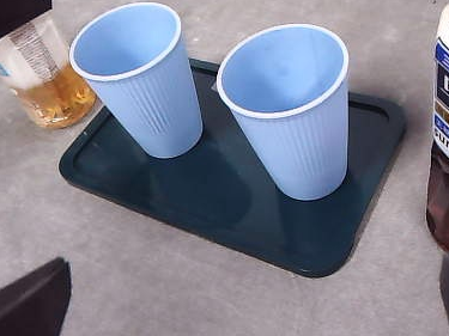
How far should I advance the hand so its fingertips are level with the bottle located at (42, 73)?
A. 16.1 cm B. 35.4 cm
B
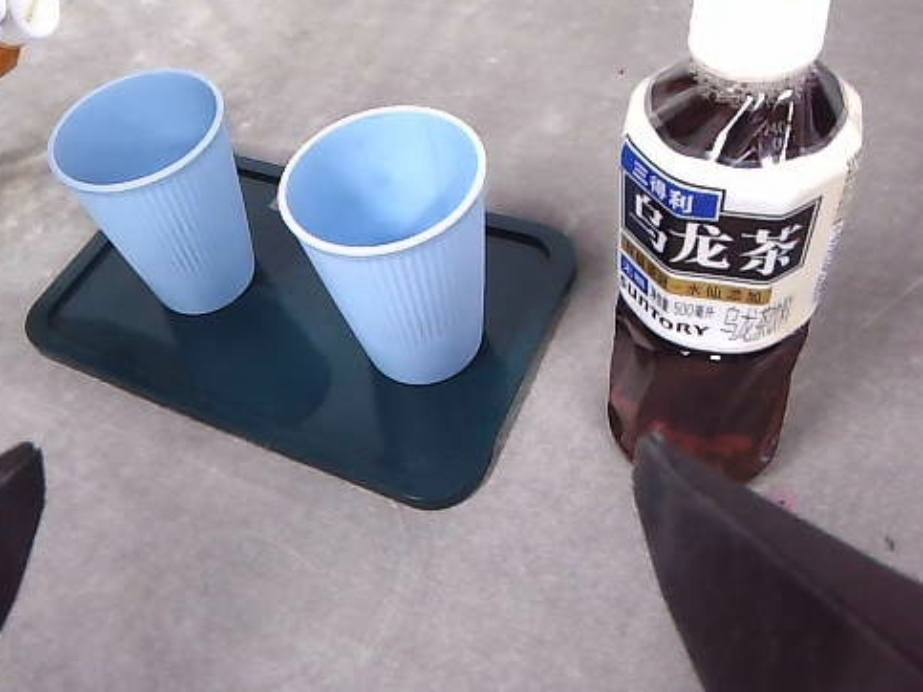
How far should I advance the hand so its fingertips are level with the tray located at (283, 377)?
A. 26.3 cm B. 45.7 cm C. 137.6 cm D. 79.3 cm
A
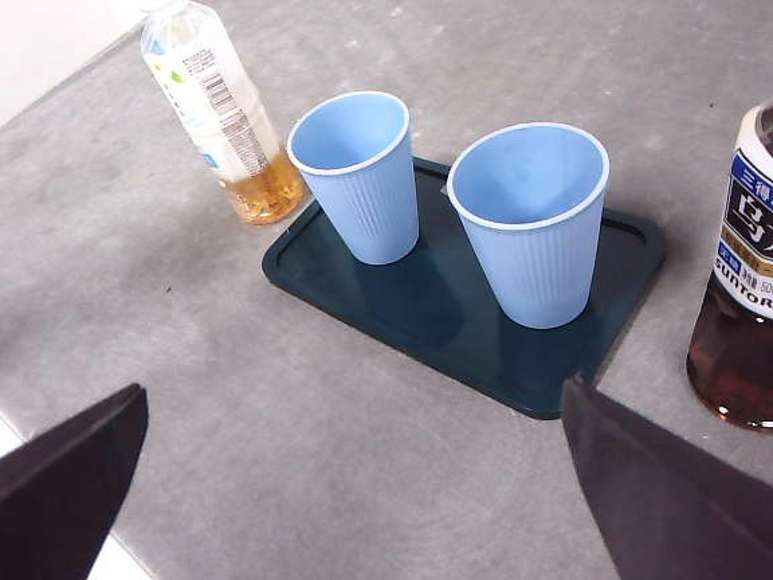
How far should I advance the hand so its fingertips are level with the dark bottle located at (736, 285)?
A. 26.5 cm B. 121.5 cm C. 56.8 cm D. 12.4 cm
D
